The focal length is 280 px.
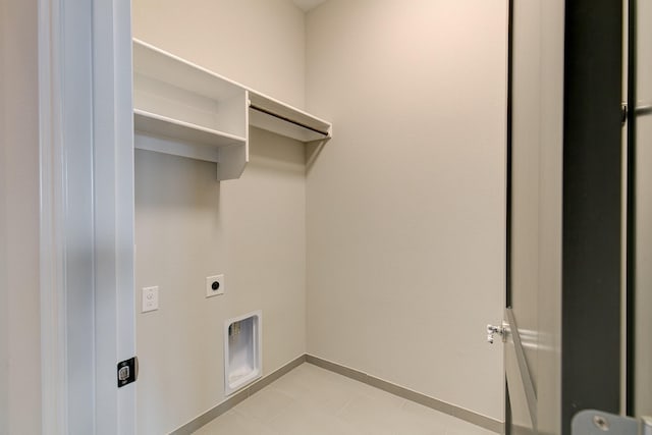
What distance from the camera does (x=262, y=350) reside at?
2.06 metres

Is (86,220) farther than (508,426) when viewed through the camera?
No

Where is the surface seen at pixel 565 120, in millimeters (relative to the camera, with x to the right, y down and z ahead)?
(252, -102, 291)

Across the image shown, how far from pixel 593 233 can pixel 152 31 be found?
1936 mm

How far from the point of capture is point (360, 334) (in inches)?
84.1

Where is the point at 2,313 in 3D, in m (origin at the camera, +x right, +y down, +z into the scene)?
(-0.72, 0.21, 0.61)

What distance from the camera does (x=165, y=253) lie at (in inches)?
60.3

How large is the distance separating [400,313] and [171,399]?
1498mm

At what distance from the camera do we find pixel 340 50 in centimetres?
221

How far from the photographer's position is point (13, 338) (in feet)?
1.95

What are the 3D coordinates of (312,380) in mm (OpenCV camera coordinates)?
(-107, 1266, 2148)

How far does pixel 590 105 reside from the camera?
28 cm

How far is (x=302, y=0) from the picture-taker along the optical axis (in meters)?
2.25

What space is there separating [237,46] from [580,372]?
2254mm

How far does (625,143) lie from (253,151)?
1.96 m

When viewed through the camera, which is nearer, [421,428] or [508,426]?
[508,426]

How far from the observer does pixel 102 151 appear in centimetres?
58

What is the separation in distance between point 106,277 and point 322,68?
88.3 inches

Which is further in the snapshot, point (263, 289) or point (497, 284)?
point (263, 289)

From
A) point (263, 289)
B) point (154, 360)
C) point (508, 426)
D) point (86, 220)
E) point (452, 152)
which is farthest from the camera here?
point (263, 289)

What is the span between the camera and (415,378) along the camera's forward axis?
1898 mm

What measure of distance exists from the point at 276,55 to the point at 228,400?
2516 mm

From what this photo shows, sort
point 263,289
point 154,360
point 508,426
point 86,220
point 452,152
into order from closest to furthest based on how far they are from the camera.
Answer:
point 86,220, point 508,426, point 154,360, point 452,152, point 263,289
